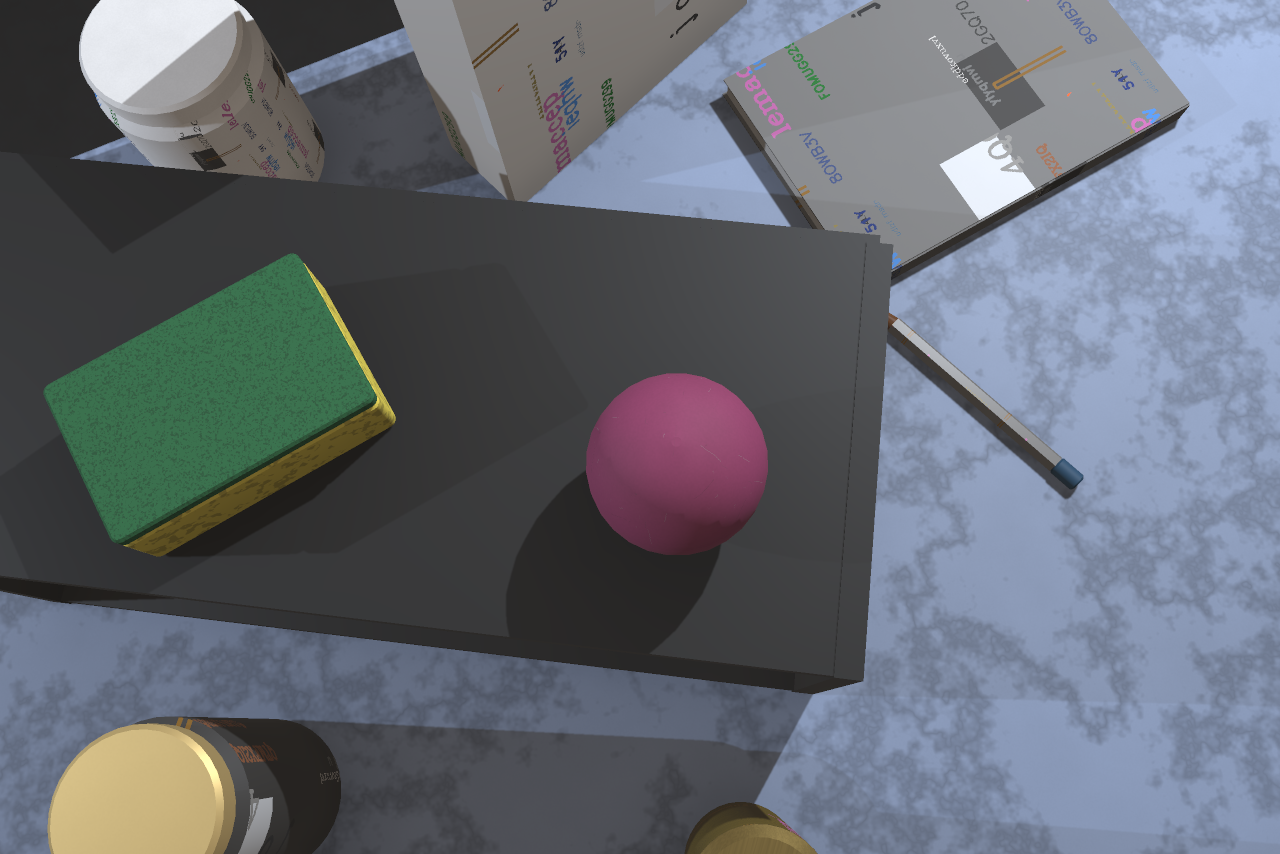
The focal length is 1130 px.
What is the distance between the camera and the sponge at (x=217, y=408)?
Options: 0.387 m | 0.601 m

0.387 m

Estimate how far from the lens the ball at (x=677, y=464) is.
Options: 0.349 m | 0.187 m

0.349 m

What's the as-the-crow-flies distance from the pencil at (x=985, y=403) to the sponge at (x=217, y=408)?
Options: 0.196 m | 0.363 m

0.363 m

